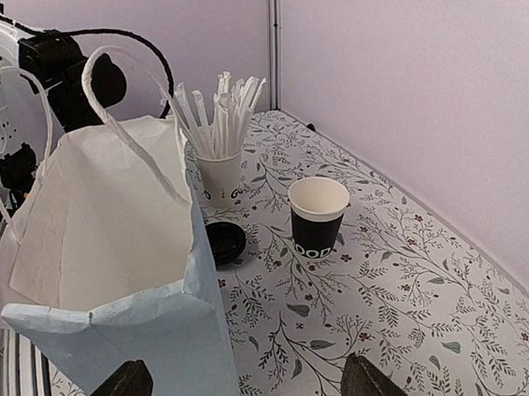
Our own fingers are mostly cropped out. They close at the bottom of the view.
Should you shift left or right to be lined up with the black lid seen at x=226, y=236? left
Should you shift left or right to be lined up with the bag seen at x=93, y=205? left
Would the bag seen at x=93, y=205 remain out ahead of the end effector after it moves 0.1 m forward? yes
how far forward along the tool axis is the black lid seen at x=226, y=236 relative to the finger tips
In metres, please. 0.395 m
